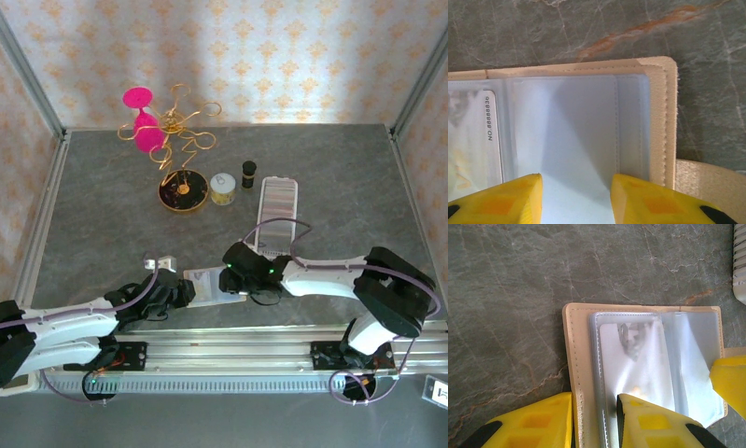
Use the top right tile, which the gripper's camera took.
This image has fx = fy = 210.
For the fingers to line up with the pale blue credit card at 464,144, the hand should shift 6.9 cm left.
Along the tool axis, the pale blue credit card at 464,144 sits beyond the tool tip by 3.4 cm.
